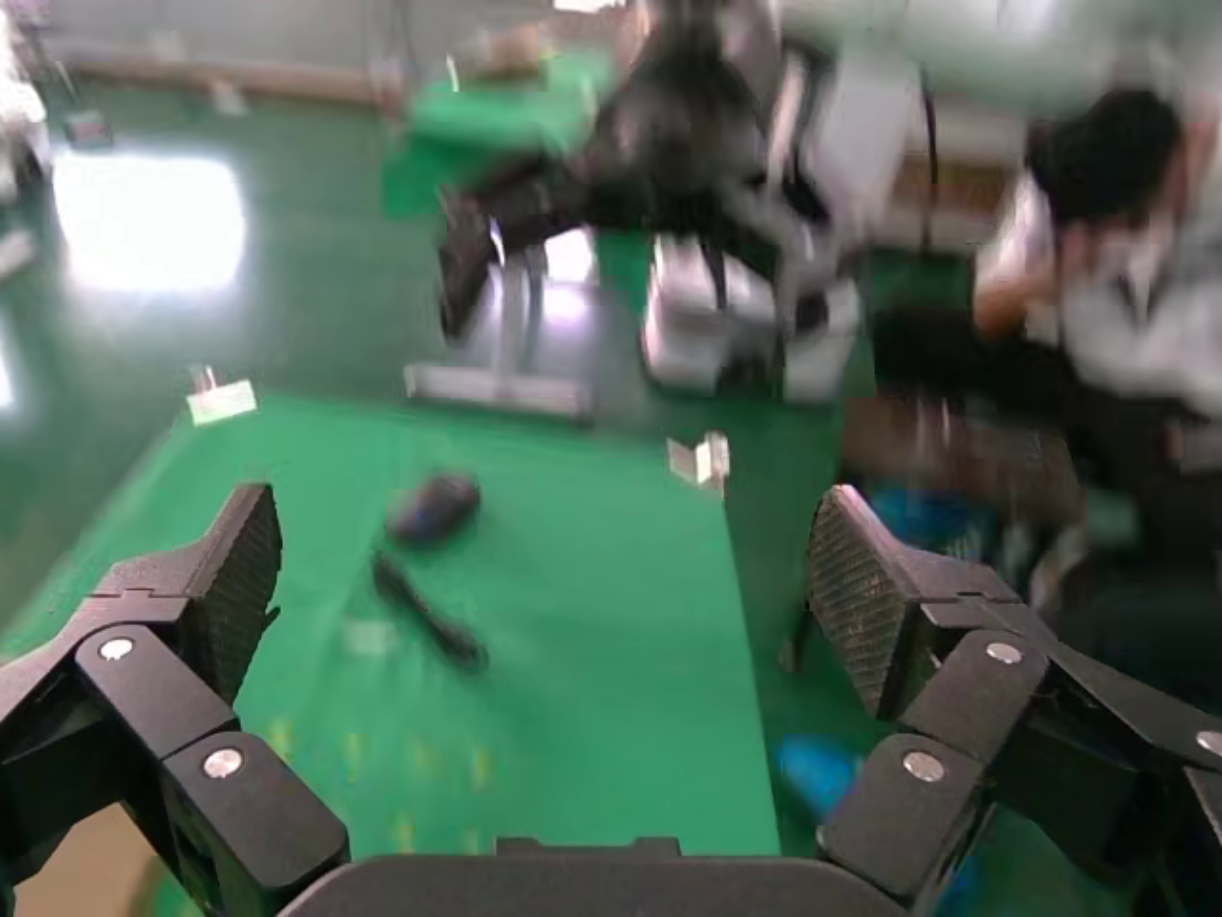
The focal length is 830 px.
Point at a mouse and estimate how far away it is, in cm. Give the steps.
Location: (440, 505)
Opposite edges: (392, 538), (475, 483)
Span in the image = √((475 − 392)² + (538 − 483)²) = 100 px
Physical span ≈ 8.0 cm
Depth = focal length × physical span ÷ span in the image = 830 × 8.0 ÷ 100 = 66.4 cm
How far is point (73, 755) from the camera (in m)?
0.10
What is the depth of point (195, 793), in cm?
8.1
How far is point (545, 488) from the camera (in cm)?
70.3
